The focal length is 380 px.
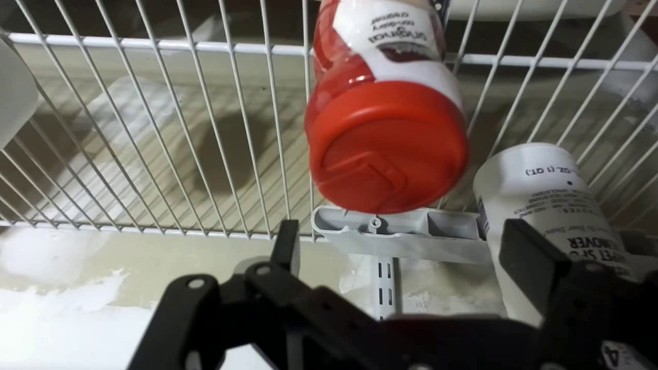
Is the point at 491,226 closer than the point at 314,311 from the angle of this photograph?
No

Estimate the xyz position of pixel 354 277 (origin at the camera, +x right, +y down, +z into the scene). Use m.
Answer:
(0.025, 0.101, 0.421)

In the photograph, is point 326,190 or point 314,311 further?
point 326,190

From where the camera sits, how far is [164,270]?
0.426 meters

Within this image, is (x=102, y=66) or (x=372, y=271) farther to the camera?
(x=102, y=66)

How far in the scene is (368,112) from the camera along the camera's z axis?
0.423 ft

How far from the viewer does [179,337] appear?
0.285ft

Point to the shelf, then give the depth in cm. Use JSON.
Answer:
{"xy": [247, 48], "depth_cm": 24.4}

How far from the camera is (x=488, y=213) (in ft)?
0.953

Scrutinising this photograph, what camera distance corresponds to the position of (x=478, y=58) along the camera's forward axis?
0.806 feet

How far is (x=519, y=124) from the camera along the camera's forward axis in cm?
62.7

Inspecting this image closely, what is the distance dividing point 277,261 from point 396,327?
49 mm

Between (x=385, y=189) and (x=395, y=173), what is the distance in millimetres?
10

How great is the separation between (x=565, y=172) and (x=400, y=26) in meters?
0.187

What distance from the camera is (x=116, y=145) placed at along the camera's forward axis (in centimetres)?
56.0

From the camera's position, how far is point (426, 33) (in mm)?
161

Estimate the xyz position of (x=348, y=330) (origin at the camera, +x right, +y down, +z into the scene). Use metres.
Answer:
(0.004, 0.031, 0.083)

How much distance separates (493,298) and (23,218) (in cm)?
53.1
